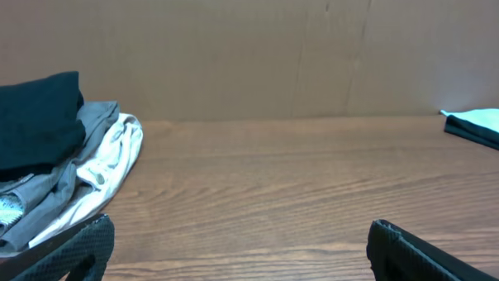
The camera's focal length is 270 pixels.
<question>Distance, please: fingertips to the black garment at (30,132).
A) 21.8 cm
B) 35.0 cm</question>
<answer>B) 35.0 cm</answer>
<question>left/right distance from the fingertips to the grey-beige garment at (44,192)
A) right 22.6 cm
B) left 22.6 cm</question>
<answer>B) left 22.6 cm</answer>
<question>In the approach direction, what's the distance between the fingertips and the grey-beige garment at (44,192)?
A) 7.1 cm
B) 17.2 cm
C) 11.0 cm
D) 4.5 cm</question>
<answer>B) 17.2 cm</answer>
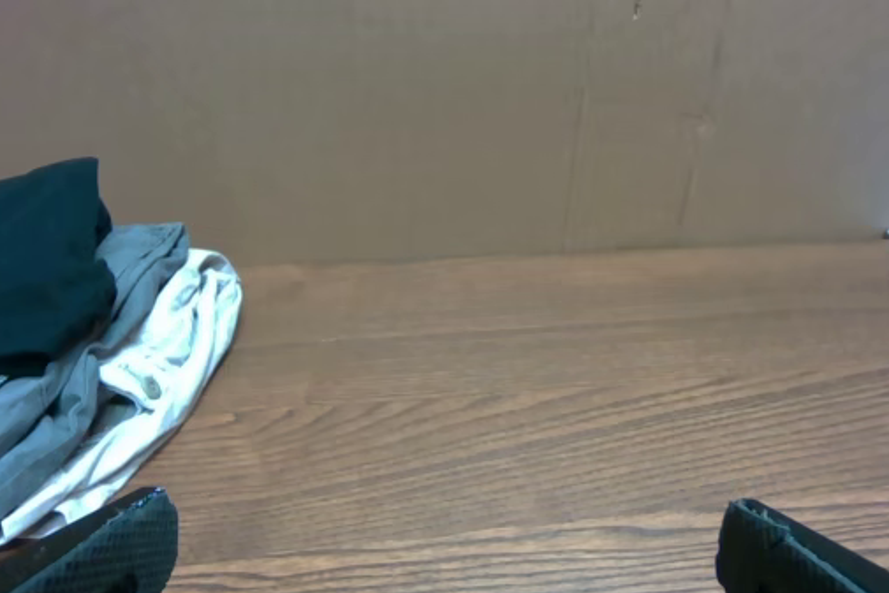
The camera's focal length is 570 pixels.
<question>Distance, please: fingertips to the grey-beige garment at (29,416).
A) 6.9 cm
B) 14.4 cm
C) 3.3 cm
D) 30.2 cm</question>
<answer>D) 30.2 cm</answer>
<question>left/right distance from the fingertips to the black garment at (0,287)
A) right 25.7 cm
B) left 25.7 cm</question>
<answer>B) left 25.7 cm</answer>
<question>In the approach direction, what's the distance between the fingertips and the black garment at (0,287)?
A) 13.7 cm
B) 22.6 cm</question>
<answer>B) 22.6 cm</answer>
